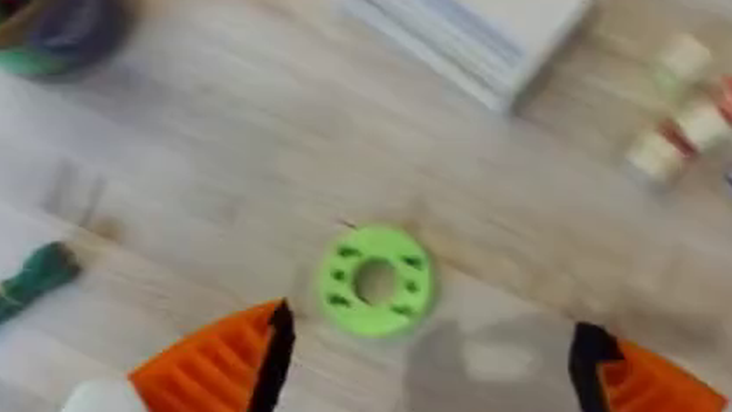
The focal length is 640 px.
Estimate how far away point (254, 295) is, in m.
0.518
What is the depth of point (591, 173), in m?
0.511
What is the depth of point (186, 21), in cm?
54.1
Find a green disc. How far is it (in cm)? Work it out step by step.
Position in the image: (376, 243)
Edge pixels: (318, 281), (432, 281)
Apparent size = 432 − 318 = 114 px
Physical size ≈ 8.8 cm
Depth = focal length × physical size / apparent size = 640 × 8.8 / 114 = 49.4 cm
